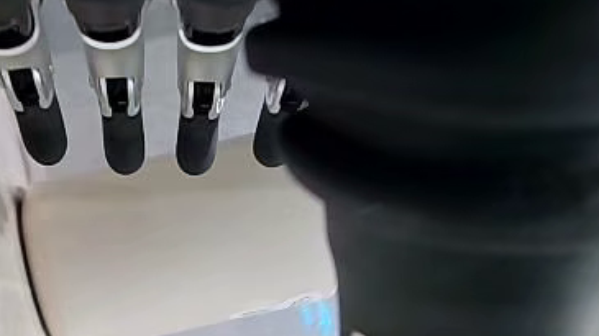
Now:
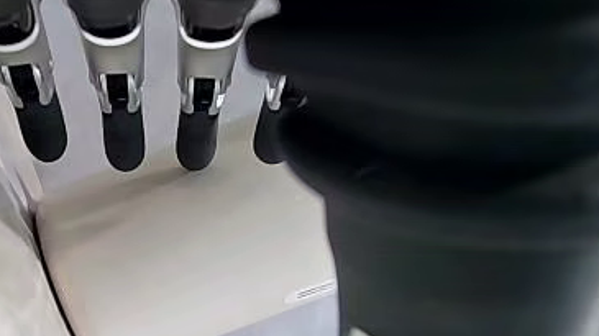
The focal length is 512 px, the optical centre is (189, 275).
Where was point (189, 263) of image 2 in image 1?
[160, 315]
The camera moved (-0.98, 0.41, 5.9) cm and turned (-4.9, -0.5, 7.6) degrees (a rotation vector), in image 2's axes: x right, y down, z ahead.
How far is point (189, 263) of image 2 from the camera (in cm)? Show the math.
Match in image 1: (160, 315)
Lens distortion: small
Corrected for the turn = (160, 315) rotated by (4.9, 0.5, -7.6) degrees = (167, 274)
Parallax in x = 167 − 189 = -22 px
Pixels from centre = 167 − 189 = -22 px
Depth = (focal length × move right − pixels from centre × move ahead) / parallax = (512 × (-0.98) − (-22) × 5.9) / (-22) = (-501.76 − (-129.8)) / (-22) = -371.96 / (-22) = 16.9 cm
